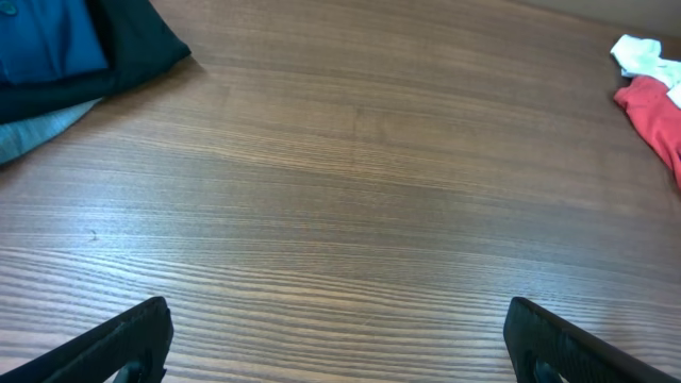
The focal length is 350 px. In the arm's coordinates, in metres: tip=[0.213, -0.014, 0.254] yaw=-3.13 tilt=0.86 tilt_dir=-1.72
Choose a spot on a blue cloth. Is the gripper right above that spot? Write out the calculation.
Blue cloth: at (25, 133)
Where the gripper would land: (290, 329)
Offset right in the picture ~ -0.279 m
Offset up in the picture ~ 0.180 m
Picture right, in the arm's axes = (cos(yaw), sin(yaw)) = (cos(-3.13), sin(-3.13)) = (-1.000, -0.012)
Picture up, in the arm's axes = (-sin(yaw), cos(yaw)) = (0.012, -1.000)
Move = offset right * picture right + offset up * picture up = -0.279 * (-1.000, -0.012) + 0.180 * (0.012, -1.000) = (0.281, -0.177) m
Target = tip + move = (0.213, -0.014) + (0.281, -0.177) = (0.494, -0.191) m
Length of the move = sqrt(0.281**2 + (-0.177)**2) = 0.332 m
Lined up (within 0.02 m)? 0.332 >= 0.02, so no
